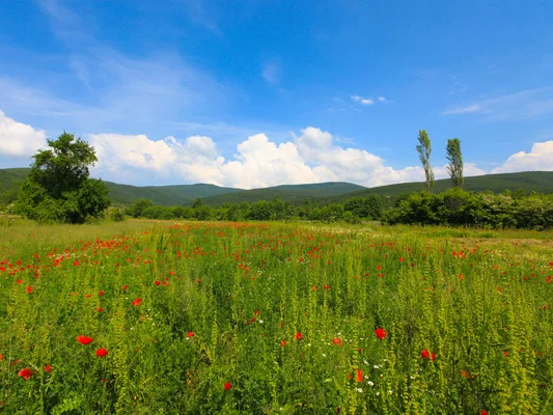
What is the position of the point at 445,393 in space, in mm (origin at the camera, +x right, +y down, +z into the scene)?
(1329, 1476, 2128)

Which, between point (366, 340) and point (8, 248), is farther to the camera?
point (8, 248)

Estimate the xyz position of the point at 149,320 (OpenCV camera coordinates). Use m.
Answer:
(-1.67, 1.49, 3.32)

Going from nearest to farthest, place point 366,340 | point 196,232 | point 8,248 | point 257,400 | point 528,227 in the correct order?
point 257,400 → point 366,340 → point 8,248 → point 196,232 → point 528,227

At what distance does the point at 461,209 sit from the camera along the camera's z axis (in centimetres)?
2583

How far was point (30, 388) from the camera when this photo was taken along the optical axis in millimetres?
1982

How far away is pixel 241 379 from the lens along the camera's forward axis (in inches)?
91.8

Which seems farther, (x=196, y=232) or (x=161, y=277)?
(x=196, y=232)

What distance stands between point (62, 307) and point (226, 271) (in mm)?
2928

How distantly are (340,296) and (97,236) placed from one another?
10.2 metres

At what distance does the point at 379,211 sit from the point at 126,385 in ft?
217

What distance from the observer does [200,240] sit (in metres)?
9.99

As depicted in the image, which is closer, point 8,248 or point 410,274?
point 410,274

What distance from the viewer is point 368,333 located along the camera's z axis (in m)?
3.58

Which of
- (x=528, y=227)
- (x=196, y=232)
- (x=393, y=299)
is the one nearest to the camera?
(x=393, y=299)

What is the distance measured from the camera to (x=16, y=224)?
1284 cm

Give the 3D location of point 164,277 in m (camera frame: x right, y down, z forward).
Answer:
(-2.23, 1.39, 5.02)

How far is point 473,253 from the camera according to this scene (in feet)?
28.7

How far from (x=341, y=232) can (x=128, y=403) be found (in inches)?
451

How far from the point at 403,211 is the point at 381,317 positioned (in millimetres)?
30924

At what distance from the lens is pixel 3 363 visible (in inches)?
88.4

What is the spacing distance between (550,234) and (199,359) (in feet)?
78.2

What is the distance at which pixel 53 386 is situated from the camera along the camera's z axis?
209 cm
